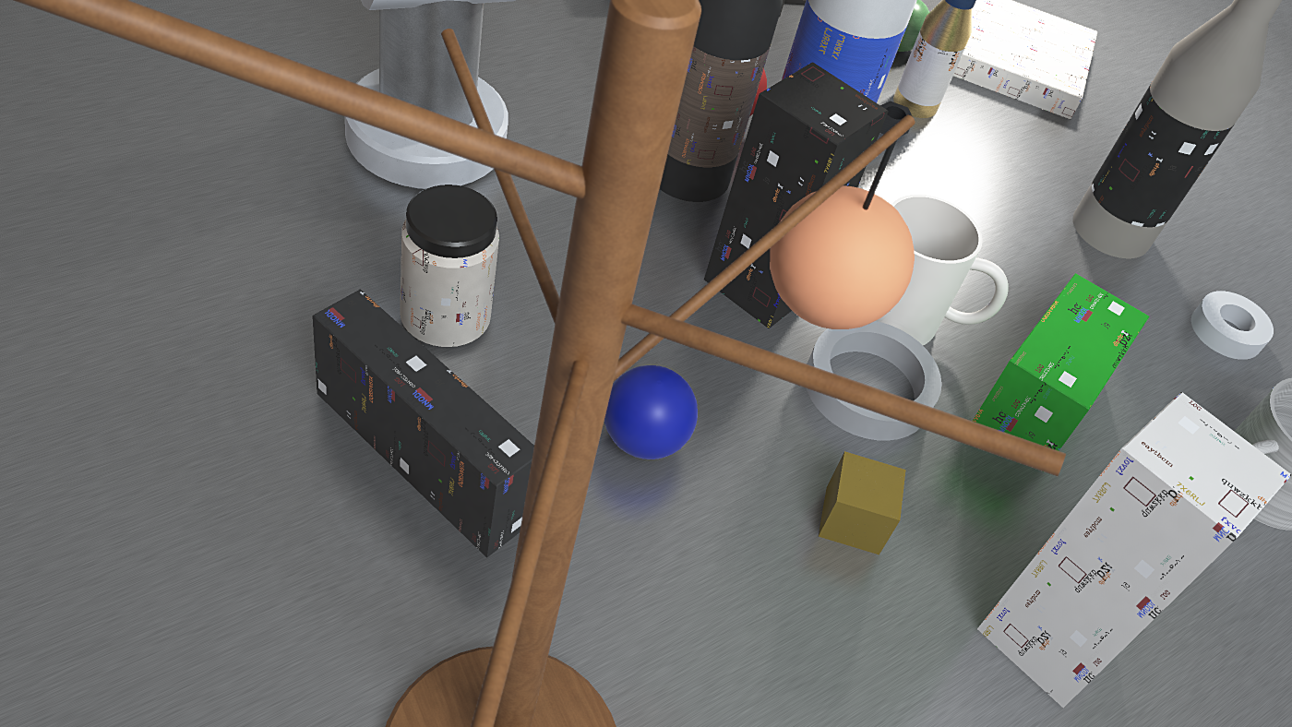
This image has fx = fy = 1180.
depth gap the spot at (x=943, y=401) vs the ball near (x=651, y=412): 5.3 inches
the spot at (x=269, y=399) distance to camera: 32.6 inches
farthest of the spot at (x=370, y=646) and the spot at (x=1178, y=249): the spot at (x=1178, y=249)
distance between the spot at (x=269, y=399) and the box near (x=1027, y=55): 33.8 inches
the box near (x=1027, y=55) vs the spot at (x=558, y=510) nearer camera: the spot at (x=558, y=510)
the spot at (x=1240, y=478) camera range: 25.6 inches
